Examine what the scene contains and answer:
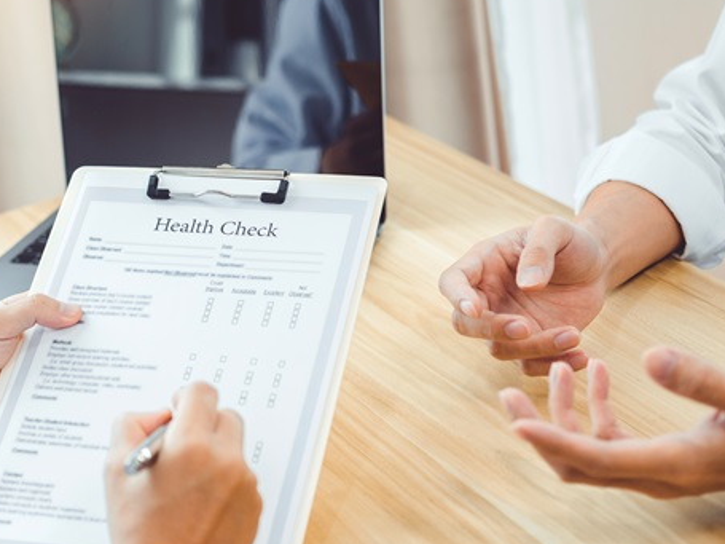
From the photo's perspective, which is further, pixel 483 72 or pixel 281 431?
pixel 483 72

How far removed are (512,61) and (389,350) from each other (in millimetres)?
1272

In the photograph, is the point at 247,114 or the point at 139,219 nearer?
the point at 139,219

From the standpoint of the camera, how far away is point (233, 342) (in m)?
0.72

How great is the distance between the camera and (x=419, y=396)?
32.4 inches

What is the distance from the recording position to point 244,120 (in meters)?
1.05

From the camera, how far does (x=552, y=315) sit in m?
0.89

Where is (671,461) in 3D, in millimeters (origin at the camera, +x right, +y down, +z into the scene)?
(188, 116, 632)

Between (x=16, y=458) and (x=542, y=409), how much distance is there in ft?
1.27

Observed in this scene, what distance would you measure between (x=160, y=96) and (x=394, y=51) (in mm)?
814

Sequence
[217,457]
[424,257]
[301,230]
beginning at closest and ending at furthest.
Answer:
[217,457], [301,230], [424,257]

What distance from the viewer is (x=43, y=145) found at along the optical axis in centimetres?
156

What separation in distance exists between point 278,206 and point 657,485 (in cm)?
33

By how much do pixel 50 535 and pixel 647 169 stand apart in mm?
637

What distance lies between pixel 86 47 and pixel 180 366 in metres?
0.49

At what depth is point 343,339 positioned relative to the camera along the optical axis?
706mm

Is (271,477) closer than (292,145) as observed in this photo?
Yes

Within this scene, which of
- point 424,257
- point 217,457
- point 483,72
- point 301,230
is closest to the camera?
point 217,457

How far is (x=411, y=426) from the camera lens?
79cm

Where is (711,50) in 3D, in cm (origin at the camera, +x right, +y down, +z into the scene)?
(36, -23, 108)

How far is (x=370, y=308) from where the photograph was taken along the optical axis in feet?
3.11

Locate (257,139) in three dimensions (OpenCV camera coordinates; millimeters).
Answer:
(-107, -135, 1051)

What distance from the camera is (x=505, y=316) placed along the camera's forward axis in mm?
806
